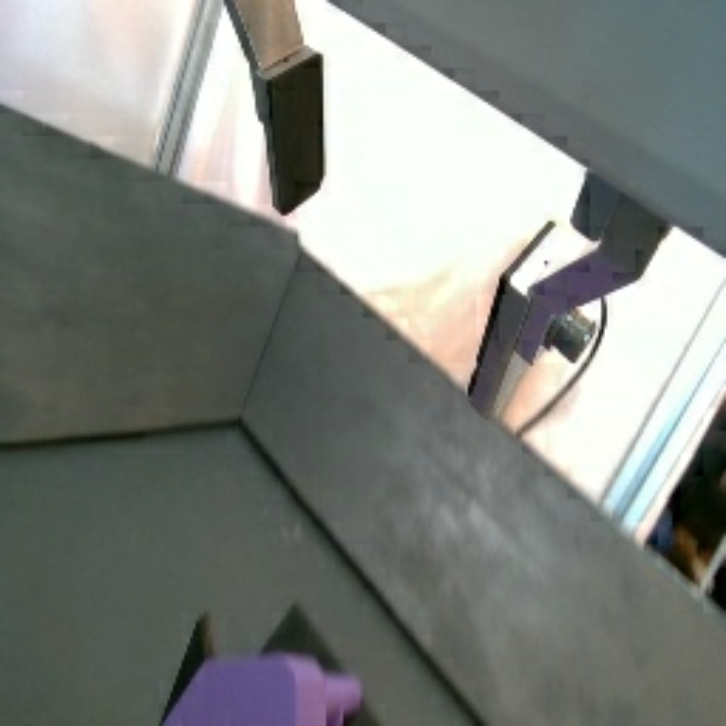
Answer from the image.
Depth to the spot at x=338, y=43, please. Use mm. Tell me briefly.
The distance from the camera to the spot at x=338, y=43 is 741 millimeters.
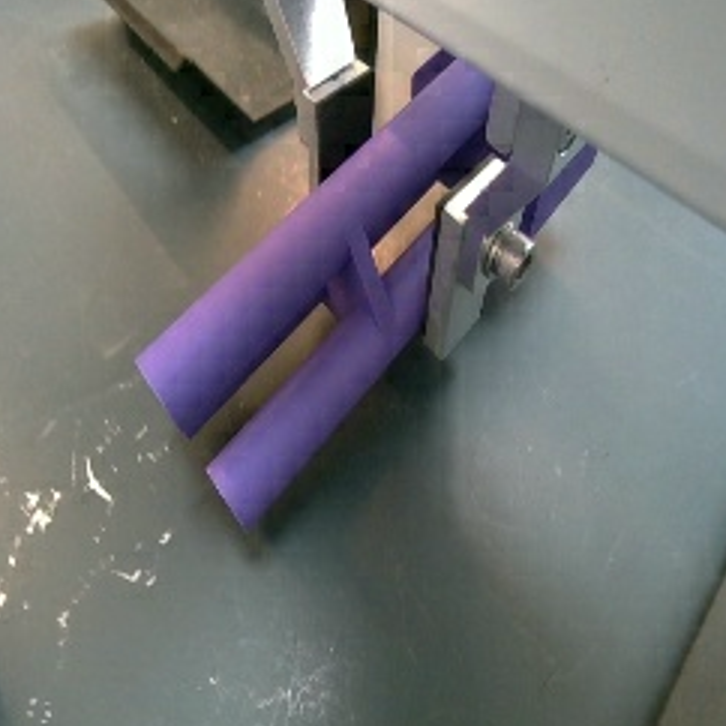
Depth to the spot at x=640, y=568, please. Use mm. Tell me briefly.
The distance from the camera to the spot at x=640, y=568 is 128 millimeters.
